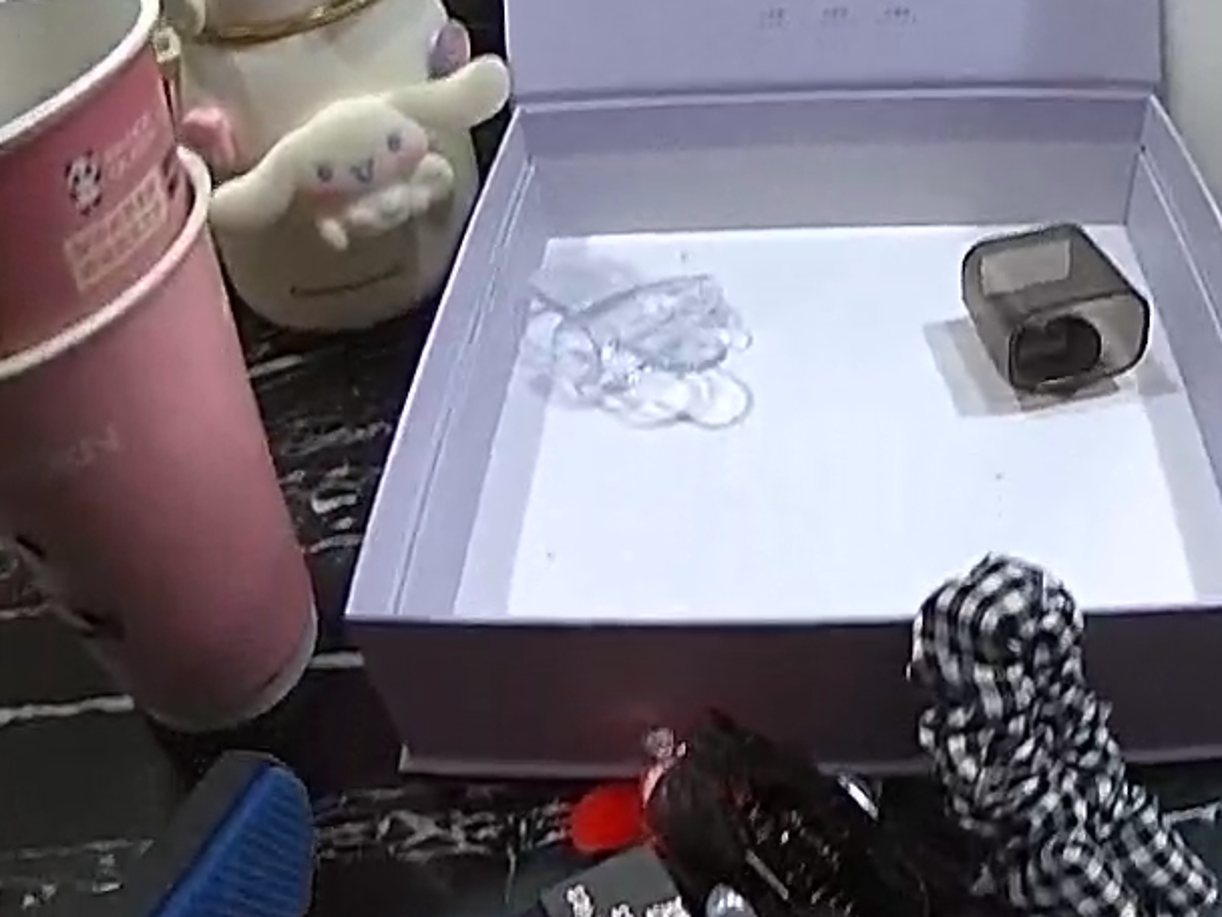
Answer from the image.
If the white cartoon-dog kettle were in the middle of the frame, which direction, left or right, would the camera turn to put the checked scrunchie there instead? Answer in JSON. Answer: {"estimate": "right"}
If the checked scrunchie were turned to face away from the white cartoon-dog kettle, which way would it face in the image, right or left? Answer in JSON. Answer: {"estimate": "right"}
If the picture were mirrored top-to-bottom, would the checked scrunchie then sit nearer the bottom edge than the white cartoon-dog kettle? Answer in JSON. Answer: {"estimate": "no"}
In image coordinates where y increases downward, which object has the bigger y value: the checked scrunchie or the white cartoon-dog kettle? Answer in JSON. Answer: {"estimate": "the checked scrunchie"}
